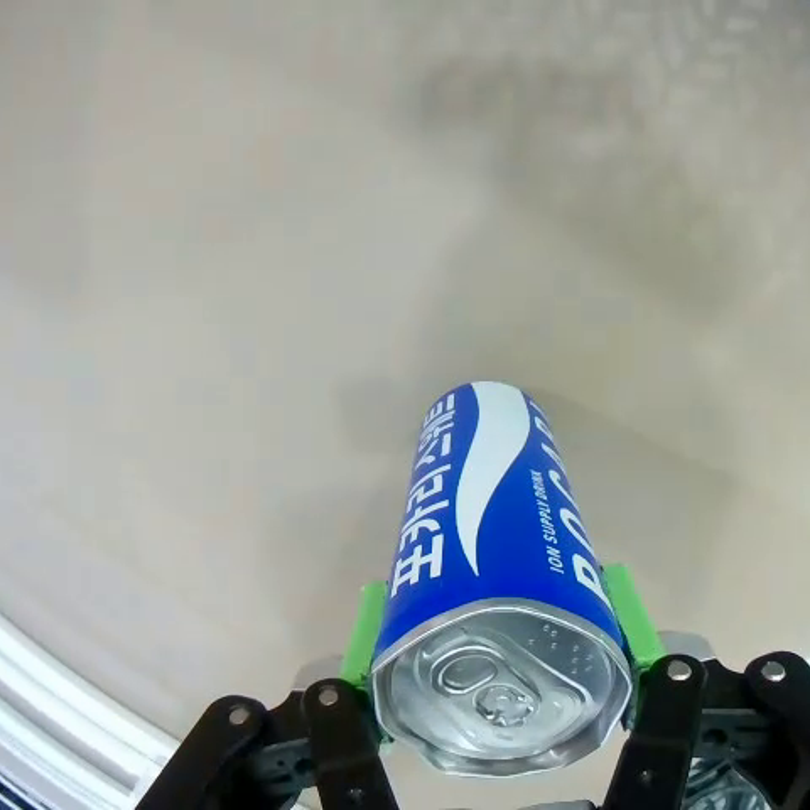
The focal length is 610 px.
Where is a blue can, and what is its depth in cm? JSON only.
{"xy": [500, 674], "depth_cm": 10.7}
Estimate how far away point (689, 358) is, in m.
0.233
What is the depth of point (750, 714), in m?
0.090
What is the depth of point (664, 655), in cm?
10.6
